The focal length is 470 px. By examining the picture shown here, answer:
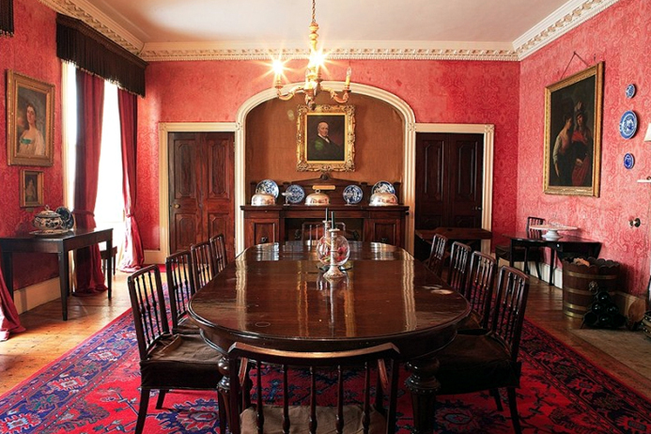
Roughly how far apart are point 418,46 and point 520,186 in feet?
8.77

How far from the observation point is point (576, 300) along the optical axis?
4.59 meters

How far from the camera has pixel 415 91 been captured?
24.2ft

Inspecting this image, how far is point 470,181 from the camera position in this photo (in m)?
7.54

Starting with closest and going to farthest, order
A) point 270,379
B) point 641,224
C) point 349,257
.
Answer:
point 270,379
point 349,257
point 641,224

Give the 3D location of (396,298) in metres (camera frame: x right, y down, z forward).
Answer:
(0.36, 0.41, 2.41)

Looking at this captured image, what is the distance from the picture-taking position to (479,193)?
754 centimetres

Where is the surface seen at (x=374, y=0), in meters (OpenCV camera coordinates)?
(0.57, -2.52, 5.52)

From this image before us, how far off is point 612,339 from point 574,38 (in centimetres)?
371

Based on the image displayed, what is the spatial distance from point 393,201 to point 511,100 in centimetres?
248

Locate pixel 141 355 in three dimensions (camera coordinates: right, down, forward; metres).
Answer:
(-0.89, 0.67, 2.29)

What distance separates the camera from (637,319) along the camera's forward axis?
4.30m

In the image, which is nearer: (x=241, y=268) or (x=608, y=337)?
(x=241, y=268)

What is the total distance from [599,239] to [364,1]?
12.5 feet

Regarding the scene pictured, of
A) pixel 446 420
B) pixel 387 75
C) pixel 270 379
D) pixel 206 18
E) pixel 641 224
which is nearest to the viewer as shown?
pixel 446 420

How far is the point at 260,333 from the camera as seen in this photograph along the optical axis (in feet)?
6.08

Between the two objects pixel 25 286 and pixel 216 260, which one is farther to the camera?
pixel 25 286

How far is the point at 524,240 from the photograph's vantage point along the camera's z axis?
549cm

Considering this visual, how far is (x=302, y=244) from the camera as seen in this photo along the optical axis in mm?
4484

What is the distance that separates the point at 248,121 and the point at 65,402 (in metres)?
5.63

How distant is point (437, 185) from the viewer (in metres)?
7.55

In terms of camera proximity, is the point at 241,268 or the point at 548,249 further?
the point at 548,249

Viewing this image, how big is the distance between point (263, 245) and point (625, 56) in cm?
413
